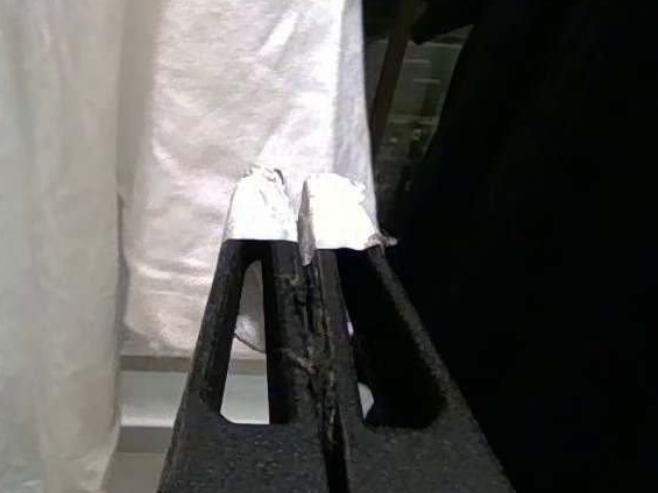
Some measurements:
Query: How much distance separates the camera from the point at x=13, y=156 in millimetres? A rough figure will do.
Result: 332
Query: How much distance separates the camera from the point at x=52, y=111 in millimetres? A rough figure will do.
Result: 254
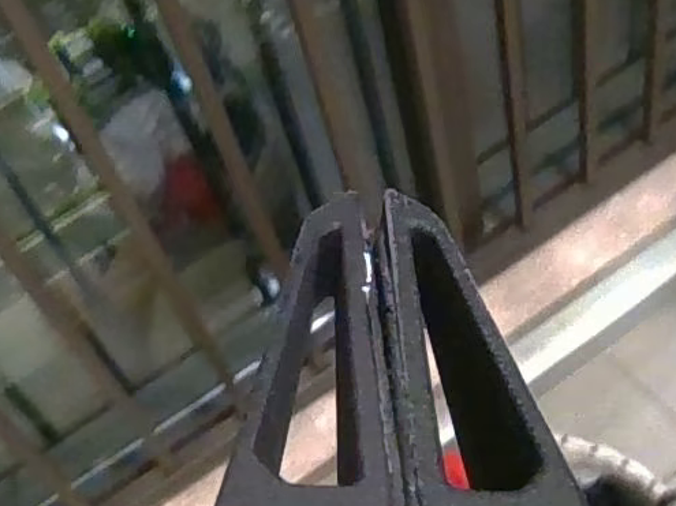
Query: How much distance separates the camera from the point at x=217, y=243 in millimetres? A rough figure will do.
Result: 1133
Query: How much distance separates the camera from the point at x=497, y=269 in millimetres? A rough figure will do.
Result: 1444
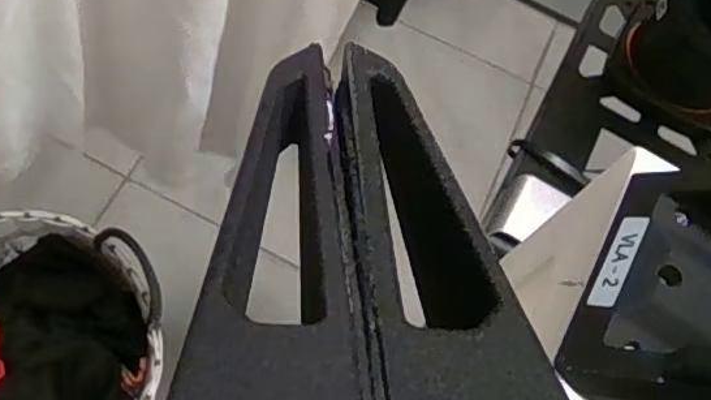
Query: How much distance separates the camera from the point at x=616, y=318 in millimetres? A rough figure will do.
Result: 285
Query: How much distance separates the camera from the point at x=555, y=12 in millimetres? A rough figure will do.
Result: 1747
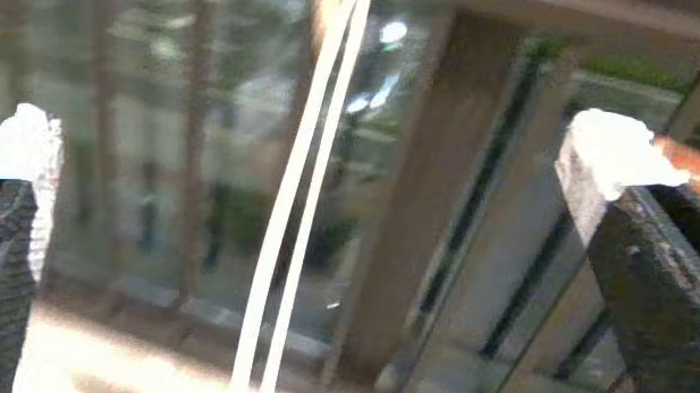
Query: How much distance separates the camera from the point at x=677, y=99 in millimetres? A rough figure will do.
Result: 806
Query: How much distance separates the camera from the point at x=245, y=143 in millimetres? A rough figure will do.
Result: 981
